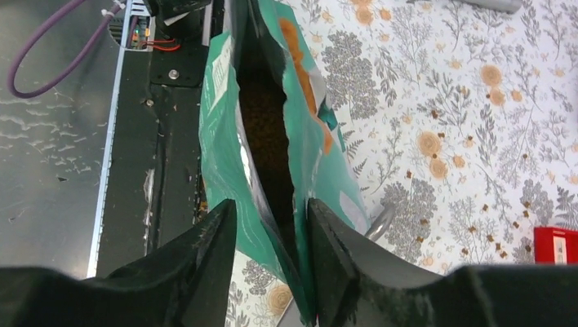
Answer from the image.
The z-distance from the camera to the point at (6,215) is 432 millimetres.
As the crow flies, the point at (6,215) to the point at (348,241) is 509 millimetres.
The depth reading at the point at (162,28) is 501 millimetres.
